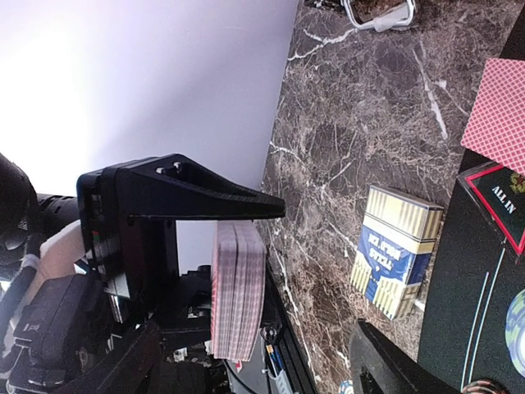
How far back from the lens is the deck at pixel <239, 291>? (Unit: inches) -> roughly 4 in
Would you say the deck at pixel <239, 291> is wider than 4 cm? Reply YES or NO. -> NO
